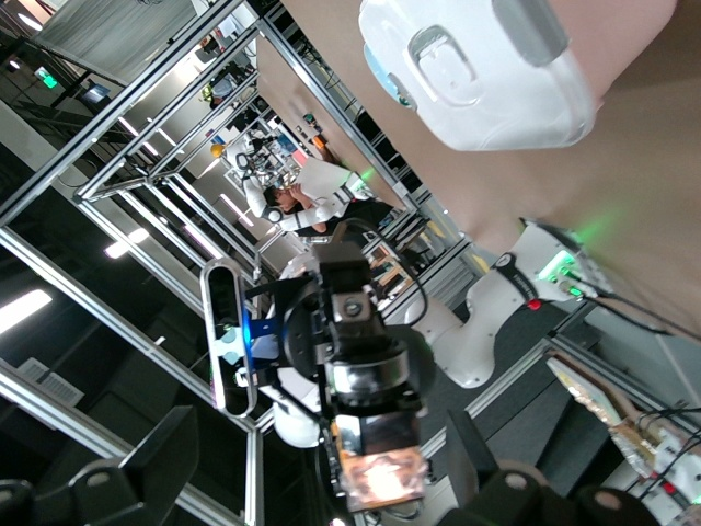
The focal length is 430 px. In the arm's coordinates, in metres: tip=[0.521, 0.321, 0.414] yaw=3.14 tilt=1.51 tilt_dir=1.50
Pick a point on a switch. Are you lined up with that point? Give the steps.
Switch: pixel (378, 475)
Going straight down, the gripper lands: above the image
Gap right in the image ≈ 0.073 m
Gap up in the image ≈ -0.098 m
Image right, in the arm's axes = (cos(yaw), sin(yaw)) = (cos(3.14), sin(3.14)) = (-1.000, 0.002)
Image up, in the arm's axes = (-sin(yaw), cos(yaw)) = (-0.002, -1.000)
Move = gap right * image right + gap up * image up = 0.073 * (-1.000, 0.002) + (-0.098) * (-0.002, -1.000) = (-0.073, 0.098) m
Target = tip + move = (0.521, 0.321) + (-0.073, 0.098) = (0.448, 0.419) m
Length of the move = sqrt((-0.073)^2 + 0.098^2) = 0.122 m
Lined up (within 0.02 m)? 0.122 >= 0.02, so no
